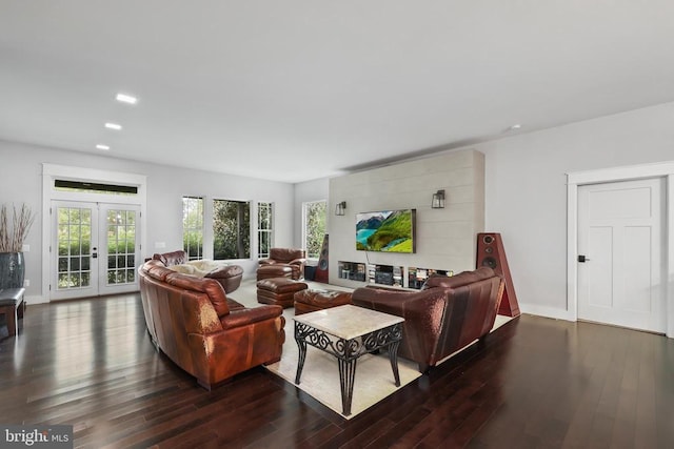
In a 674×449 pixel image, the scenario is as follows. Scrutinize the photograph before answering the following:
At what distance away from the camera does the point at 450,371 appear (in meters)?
2.80

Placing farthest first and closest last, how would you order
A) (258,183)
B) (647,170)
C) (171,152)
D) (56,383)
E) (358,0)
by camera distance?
1. (258,183)
2. (171,152)
3. (647,170)
4. (56,383)
5. (358,0)

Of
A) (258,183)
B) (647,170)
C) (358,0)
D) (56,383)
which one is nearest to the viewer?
(358,0)

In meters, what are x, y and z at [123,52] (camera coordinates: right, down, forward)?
(-1.85, -1.49, 2.62)

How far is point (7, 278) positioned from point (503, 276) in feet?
25.4

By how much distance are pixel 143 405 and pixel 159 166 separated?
6.00m

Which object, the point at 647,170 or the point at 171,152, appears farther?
the point at 171,152

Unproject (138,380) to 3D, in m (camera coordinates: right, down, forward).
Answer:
(-1.73, 1.36, 2.63)

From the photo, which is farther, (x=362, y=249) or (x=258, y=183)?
(x=258, y=183)

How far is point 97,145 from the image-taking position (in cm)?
549

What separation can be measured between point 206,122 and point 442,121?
11.0 ft

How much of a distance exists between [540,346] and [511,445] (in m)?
2.02

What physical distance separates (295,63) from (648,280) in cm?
507

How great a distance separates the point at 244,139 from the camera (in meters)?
5.07

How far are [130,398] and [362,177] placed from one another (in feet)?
18.1

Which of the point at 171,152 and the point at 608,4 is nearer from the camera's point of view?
the point at 608,4

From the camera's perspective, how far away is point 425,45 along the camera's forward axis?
2.55m

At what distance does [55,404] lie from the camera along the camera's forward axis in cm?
226

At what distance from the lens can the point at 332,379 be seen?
2.61 metres

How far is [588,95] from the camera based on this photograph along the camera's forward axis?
3.49 metres

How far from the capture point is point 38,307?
5.23 meters

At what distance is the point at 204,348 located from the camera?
239 cm

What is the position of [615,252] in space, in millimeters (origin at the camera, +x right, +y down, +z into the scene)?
(3838, 392, 4164)
